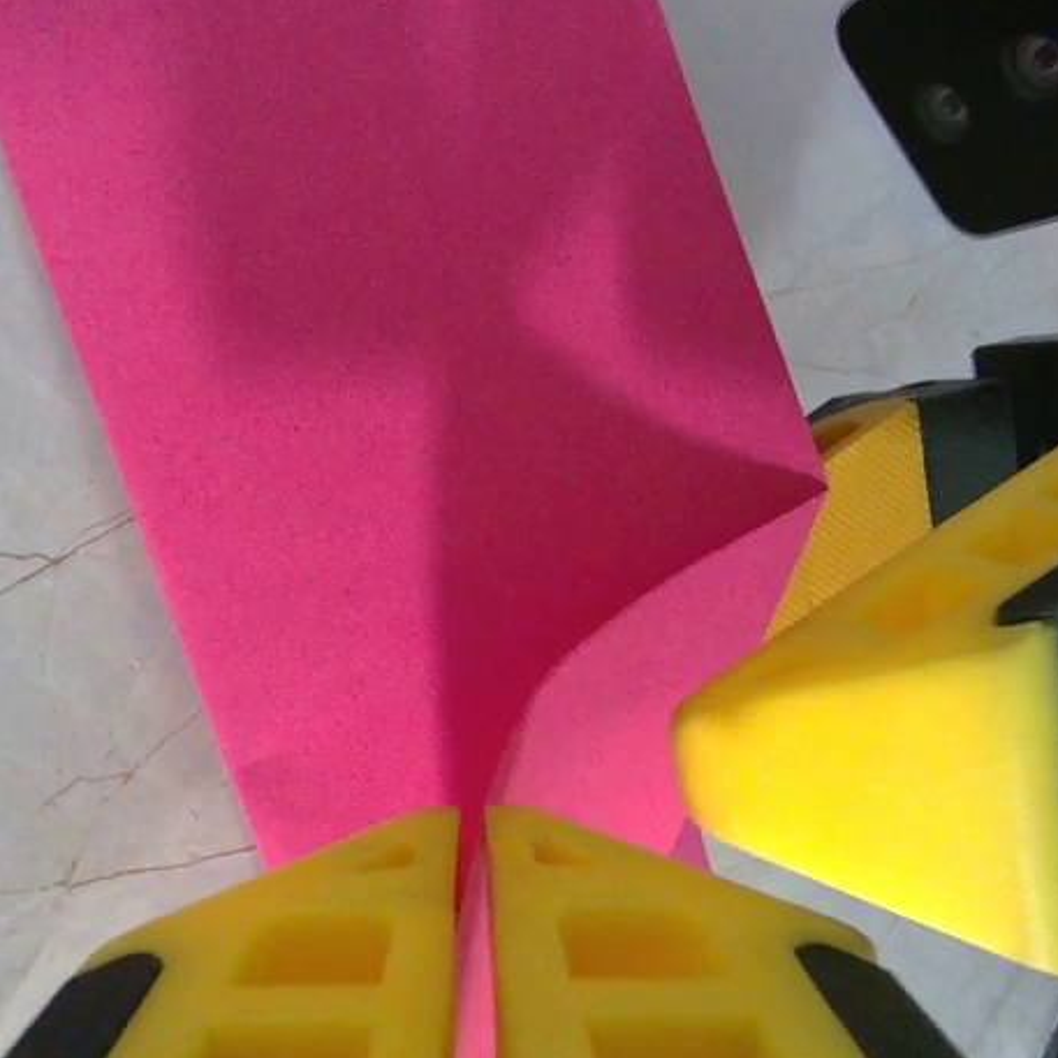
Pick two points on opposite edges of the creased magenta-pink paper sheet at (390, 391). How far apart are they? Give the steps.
Real size ~ 9.4 cm
Endpoints: (128, 483), (747, 268)
Size in the image = sqrt((747 - 128)**2 + (483 - 268)**2) = 655 px
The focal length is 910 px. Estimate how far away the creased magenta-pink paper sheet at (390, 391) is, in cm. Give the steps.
Depth = focal length * real size / size in the image = 910 * 9.4 / 655 = 13.1 cm
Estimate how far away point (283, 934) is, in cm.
7.0
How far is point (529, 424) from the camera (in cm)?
13.0
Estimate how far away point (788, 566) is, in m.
0.134
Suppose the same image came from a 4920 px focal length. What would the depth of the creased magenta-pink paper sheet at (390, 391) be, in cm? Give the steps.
Depth = focal length * real size / size in the image = 4920 * 9.4 / 655 = 70.6 cm
